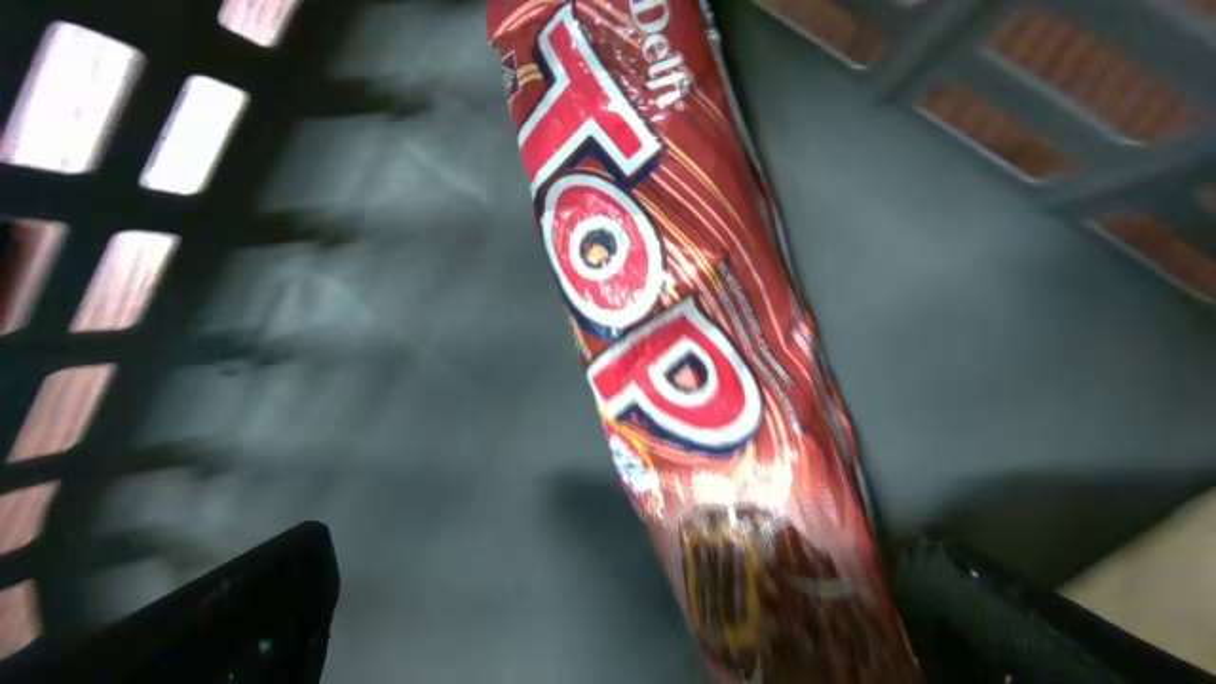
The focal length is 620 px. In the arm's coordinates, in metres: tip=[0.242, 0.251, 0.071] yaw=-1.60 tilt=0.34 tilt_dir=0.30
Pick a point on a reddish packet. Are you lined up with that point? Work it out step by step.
Reddish packet: at (724, 417)
Spot straight below the gripper: (626, 479)
Error right in the image ≈ 0.020 m
Error up in the image ≈ 0.016 m
Image right, in the arm's axes = (cos(yaw), sin(yaw)) = (cos(-1.60), sin(-1.60)) = (-0.029, -1.000)
Image up, in the arm's axes = (-sin(yaw), cos(yaw)) = (1.000, -0.029)
Move = error right × image right + error up × image up = 0.020 × (-0.029, -1.000) + 0.016 × (1.000, -0.029) = (0.015, -0.020) m
New position = tip + move = (0.242, 0.251) + (0.015, -0.020) = (0.257, 0.231) m
Distance to move = √(0.015² + (-0.020)²) = 0.025 m
Lined up (within 0.02 m)? 0.025 ≥ 0.02, so no
